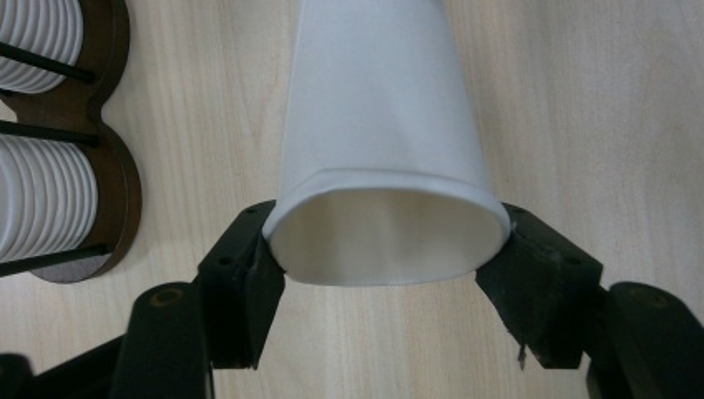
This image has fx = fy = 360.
distance camera the spot at x=460, y=344
7.1 in.
Quick one: the spot at x=173, y=19 nearer the lens than the spot at x=605, y=135? Answer yes or no.
No.
What is the Euclidean distance between the spot at x=173, y=19 and the spot at x=180, y=210?
4.4 in.
What depth does the camera see the spot at x=180, y=210 at?
8.4 in.
Which is farther away in this picture, the spot at x=537, y=140 or the spot at x=210, y=93?
The spot at x=210, y=93.
What distance separates the spot at x=515, y=62 from the spot at x=460, y=344?
5.5 in.
